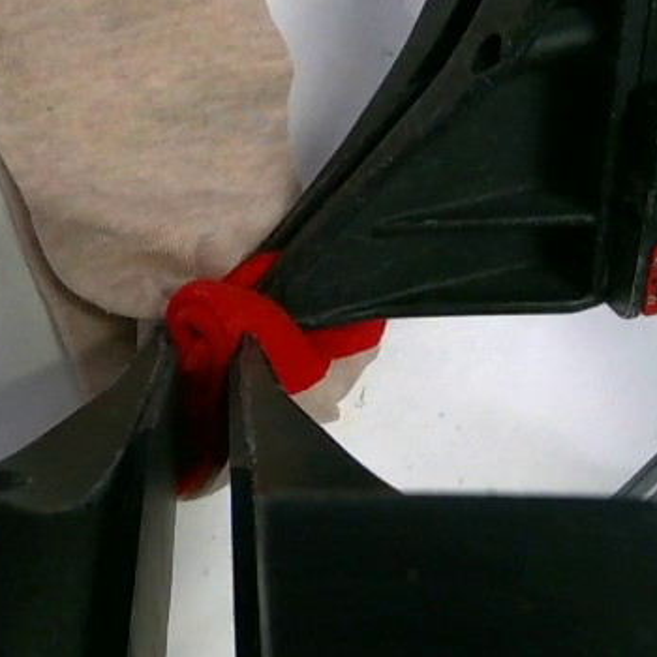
Q1. Must the jaws be moved left so they line up with the beige fabric at <115, 53>?
(1) Yes
(2) No
A1. (1)

Q2. Along the tool's pointing axis, how far past the tip is the beige fabric at <115, 53>?
(1) 17 millimetres
(2) 56 millimetres
(3) 31 millimetres
A2. (2)

